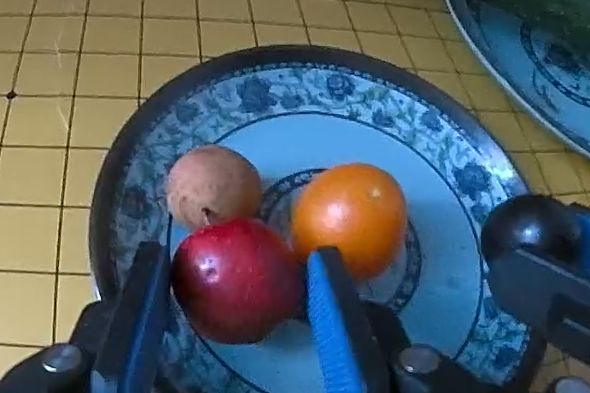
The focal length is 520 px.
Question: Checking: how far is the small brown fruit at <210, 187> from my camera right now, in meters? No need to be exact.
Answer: 0.14

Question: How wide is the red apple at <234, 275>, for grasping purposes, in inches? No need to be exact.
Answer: 1

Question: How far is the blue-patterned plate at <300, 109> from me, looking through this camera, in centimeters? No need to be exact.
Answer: 19

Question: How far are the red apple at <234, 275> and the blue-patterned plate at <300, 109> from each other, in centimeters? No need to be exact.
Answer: 9

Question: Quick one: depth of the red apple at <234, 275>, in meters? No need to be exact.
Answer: 0.11

